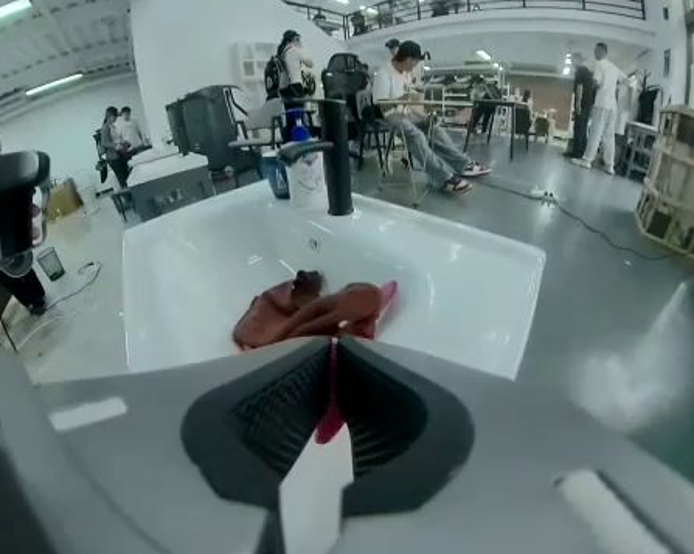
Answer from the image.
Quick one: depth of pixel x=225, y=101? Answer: Its depth is about 194.9 cm.
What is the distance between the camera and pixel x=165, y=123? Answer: About 188.3 cm from the camera.
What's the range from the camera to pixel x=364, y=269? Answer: I'd say 31.1 cm.
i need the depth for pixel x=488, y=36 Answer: I'd say 302.6 cm.
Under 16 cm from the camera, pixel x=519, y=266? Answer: no
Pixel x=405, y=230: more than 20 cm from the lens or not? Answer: yes
